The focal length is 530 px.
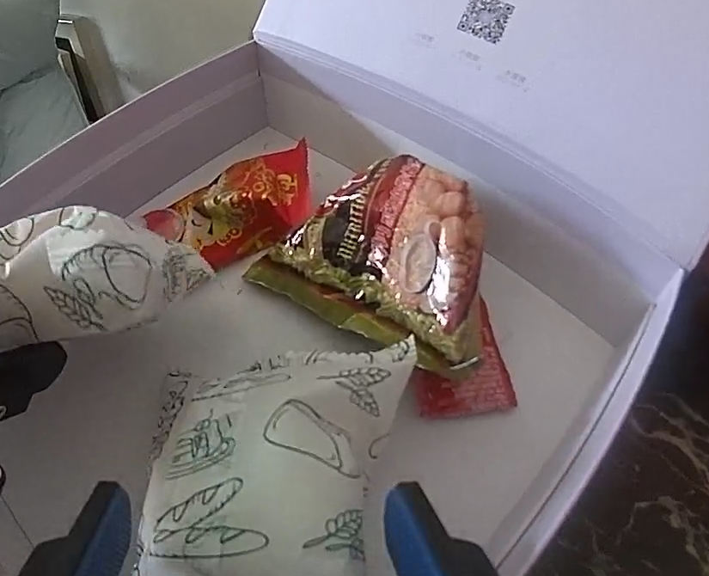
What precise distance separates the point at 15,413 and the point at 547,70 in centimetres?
21.5

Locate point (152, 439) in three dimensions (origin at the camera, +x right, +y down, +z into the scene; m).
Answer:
(-0.072, 0.054, 0.175)

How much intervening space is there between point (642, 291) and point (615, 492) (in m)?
0.075

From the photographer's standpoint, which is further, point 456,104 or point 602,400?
point 456,104

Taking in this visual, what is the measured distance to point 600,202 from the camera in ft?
0.588

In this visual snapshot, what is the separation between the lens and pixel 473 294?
169mm

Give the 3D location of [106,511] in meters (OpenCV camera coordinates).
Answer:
(-0.047, 0.043, 0.088)

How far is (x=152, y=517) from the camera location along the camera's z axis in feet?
0.384

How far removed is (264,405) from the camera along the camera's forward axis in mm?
135

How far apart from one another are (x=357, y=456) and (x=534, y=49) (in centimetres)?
16.1

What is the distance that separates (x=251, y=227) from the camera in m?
0.217

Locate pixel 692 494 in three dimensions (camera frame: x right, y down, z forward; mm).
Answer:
(144, 76, 173)

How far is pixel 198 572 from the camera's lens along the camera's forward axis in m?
0.106

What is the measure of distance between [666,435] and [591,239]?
87 millimetres

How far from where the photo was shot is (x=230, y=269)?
0.729 ft

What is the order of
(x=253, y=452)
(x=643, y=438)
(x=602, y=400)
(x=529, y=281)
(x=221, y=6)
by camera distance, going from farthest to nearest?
(x=221, y=6), (x=529, y=281), (x=643, y=438), (x=602, y=400), (x=253, y=452)

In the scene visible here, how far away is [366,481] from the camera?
13.1 centimetres

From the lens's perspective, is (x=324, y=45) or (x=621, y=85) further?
(x=324, y=45)

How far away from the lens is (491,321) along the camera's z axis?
0.698ft

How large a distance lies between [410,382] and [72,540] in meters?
0.136

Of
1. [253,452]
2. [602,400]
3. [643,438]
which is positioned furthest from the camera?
[643,438]

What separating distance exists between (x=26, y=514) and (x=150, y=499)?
0.078 m

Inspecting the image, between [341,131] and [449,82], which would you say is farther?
[341,131]
